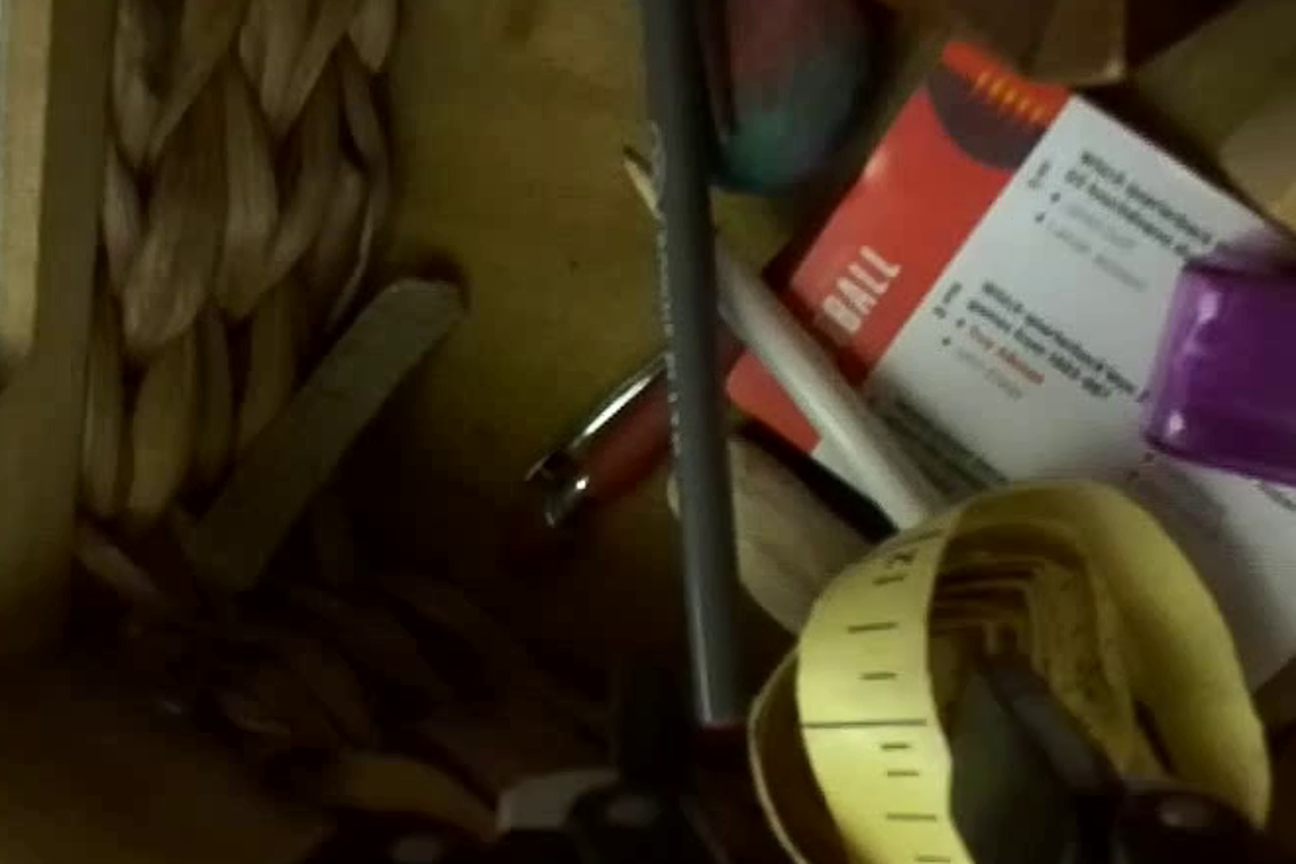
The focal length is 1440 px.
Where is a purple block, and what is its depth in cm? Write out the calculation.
Position in the image: (1261, 323)
Endpoints: (1222, 468), (1274, 272)
Size in pixels = √((1274 − 1222)² + (468 − 272)²) = 203 px
Physical size ≈ 2.5 cm
Distance = focal length × physical size / size in pixels = 1440 × 2.5 / 203 = 17.7 cm
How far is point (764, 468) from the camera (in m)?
0.224
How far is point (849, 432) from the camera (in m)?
0.213
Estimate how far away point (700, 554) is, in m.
0.213
